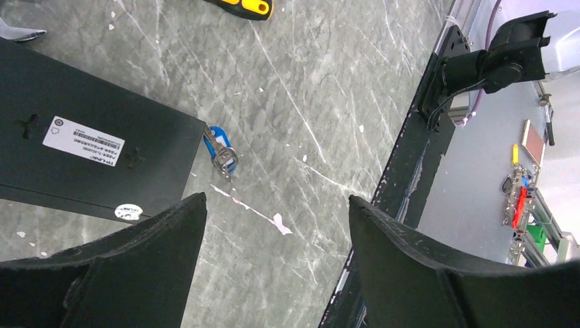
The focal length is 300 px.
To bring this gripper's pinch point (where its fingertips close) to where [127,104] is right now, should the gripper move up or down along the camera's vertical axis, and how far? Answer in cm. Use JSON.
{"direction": "up", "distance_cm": 6.5}

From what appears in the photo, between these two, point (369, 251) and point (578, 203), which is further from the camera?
point (578, 203)

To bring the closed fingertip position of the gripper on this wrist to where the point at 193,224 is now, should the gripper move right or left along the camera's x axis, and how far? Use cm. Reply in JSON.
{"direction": "left", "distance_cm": 3.6}

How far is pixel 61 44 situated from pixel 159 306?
23.1 cm

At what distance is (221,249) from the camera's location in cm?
29.9

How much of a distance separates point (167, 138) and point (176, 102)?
0.147ft

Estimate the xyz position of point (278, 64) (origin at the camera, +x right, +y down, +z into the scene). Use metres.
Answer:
(-0.013, -0.114, 0.332)

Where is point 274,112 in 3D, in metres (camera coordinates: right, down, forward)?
(-0.016, -0.060, 0.331)

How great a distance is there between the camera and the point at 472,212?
595 mm

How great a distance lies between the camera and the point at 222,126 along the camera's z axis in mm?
297

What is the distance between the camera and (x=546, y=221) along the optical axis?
2.665ft

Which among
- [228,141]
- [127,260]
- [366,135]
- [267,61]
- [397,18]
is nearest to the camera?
[127,260]

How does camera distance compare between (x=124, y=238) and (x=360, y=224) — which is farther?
(x=360, y=224)

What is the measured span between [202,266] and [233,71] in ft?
0.649

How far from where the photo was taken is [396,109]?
0.452 m

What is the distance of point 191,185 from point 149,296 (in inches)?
7.89

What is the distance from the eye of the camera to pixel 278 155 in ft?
1.098

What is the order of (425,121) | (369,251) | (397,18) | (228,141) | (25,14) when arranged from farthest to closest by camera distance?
(425,121)
(397,18)
(228,141)
(25,14)
(369,251)

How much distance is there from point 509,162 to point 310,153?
60.3cm

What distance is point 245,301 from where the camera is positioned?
1.036 feet

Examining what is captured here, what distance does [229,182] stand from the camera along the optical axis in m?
0.303

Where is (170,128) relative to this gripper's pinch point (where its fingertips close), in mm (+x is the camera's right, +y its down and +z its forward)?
(-93, -49, 96)

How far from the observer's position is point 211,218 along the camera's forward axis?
293 mm

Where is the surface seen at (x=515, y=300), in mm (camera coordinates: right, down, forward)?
(34, 20, 44)

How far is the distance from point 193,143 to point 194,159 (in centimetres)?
1.4

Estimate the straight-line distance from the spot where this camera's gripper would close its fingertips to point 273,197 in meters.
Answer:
0.184

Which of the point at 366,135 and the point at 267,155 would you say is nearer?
the point at 267,155
